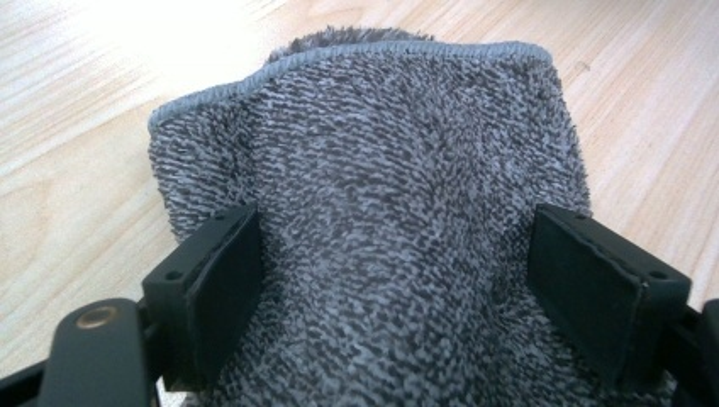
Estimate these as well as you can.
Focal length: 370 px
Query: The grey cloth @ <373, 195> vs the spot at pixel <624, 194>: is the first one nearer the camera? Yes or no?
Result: yes
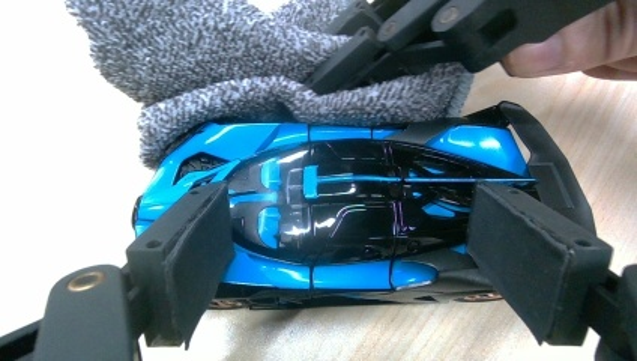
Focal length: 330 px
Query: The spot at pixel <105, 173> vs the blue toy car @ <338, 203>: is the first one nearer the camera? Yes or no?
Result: no
